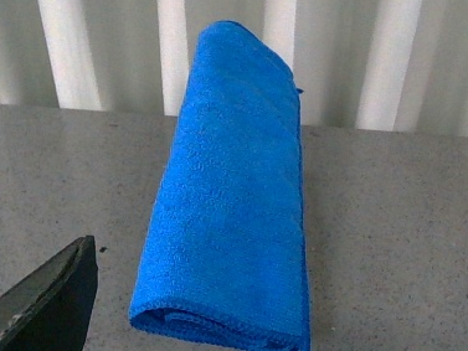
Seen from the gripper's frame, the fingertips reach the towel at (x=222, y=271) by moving 25 mm left, 152 mm down and 157 mm forward.
